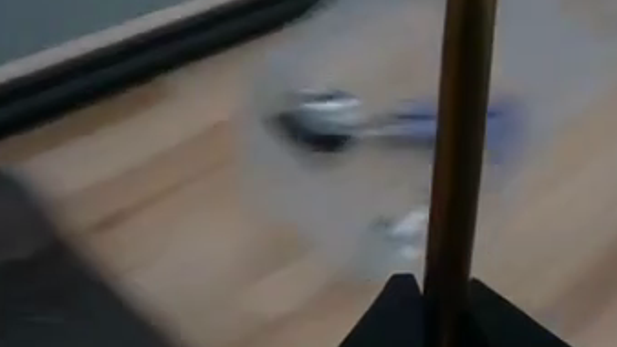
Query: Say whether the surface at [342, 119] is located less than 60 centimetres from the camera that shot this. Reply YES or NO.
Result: YES
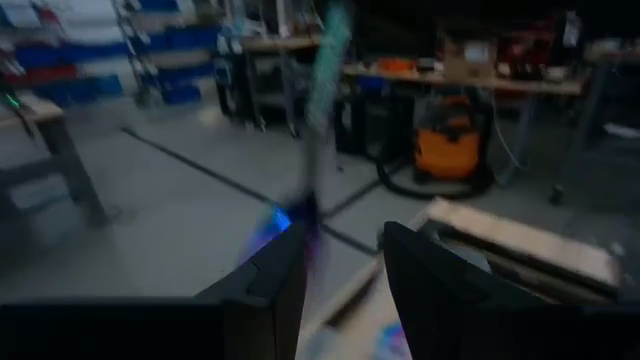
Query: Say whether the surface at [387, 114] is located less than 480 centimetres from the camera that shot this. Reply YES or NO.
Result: YES
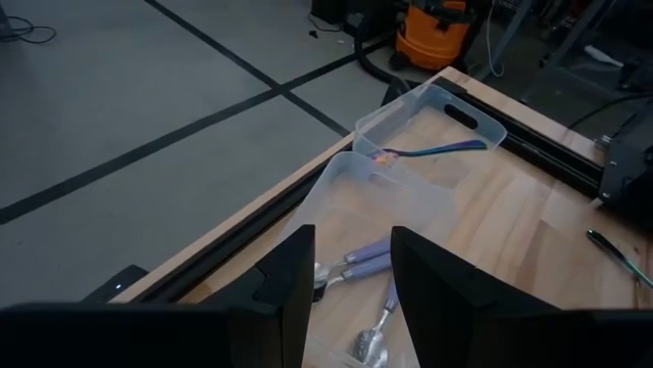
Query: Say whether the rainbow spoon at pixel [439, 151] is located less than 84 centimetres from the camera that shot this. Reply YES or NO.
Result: YES
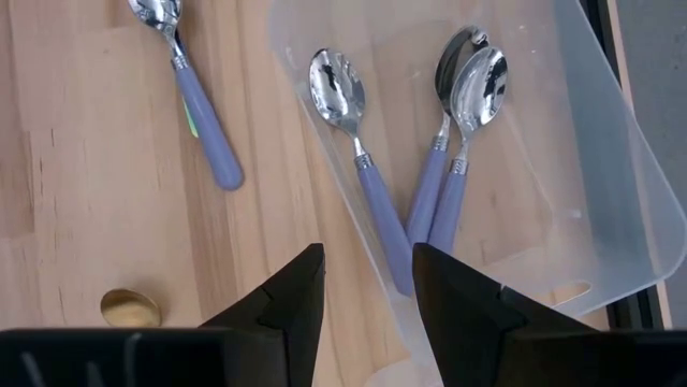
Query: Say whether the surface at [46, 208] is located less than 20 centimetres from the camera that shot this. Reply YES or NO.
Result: NO
